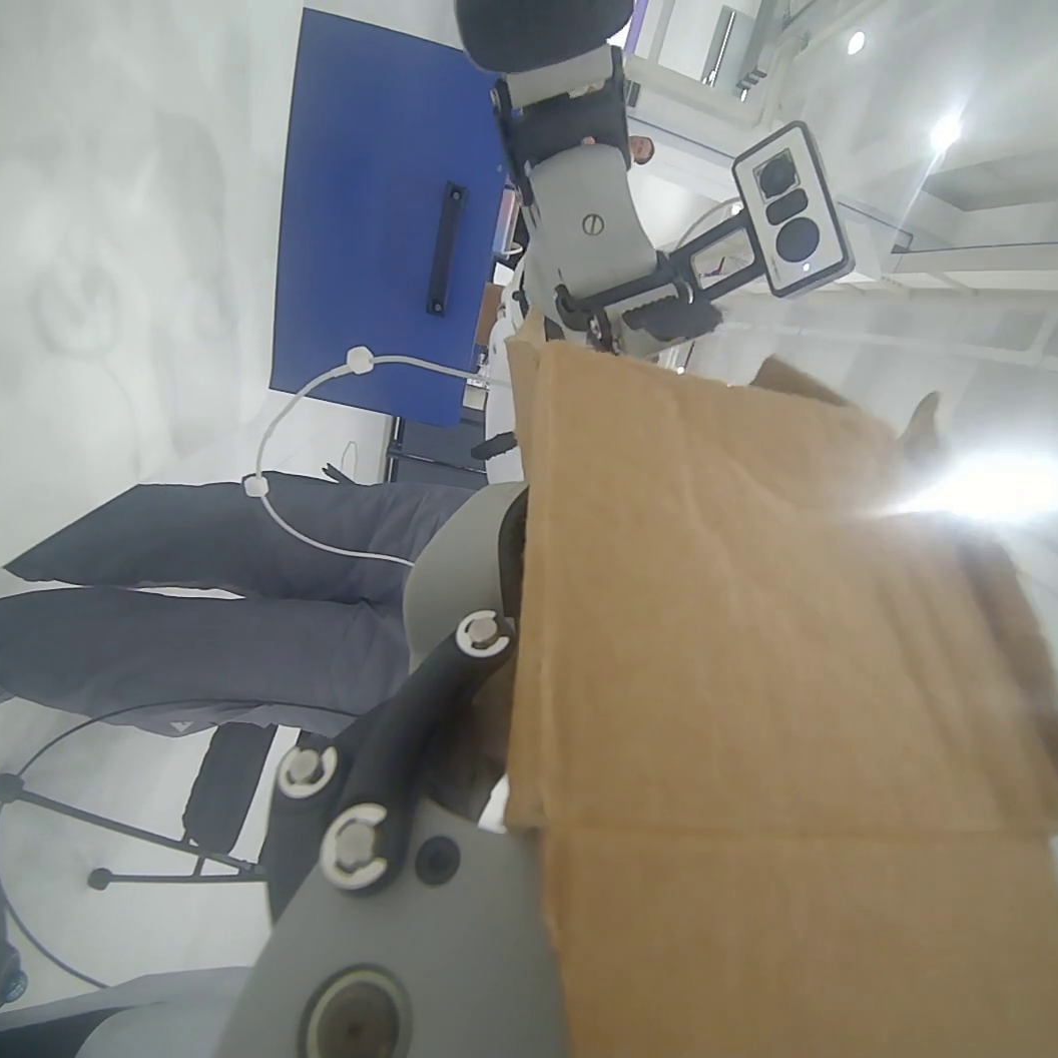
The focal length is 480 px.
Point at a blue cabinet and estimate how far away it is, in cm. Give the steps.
Position in the image: (368, 198)
Edge pixels: (377, 353), (408, 35)
Span in the image = √((408 − 377)² + (353 − 35)²) = 320 px
Actual span ≈ 32.9 cm
Depth = focal length × actual span ÷ span in the image = 480 × 32.9 ÷ 320 = 49.4 cm
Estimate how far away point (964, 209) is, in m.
4.637
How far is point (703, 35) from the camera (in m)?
5.164
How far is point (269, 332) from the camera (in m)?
0.451
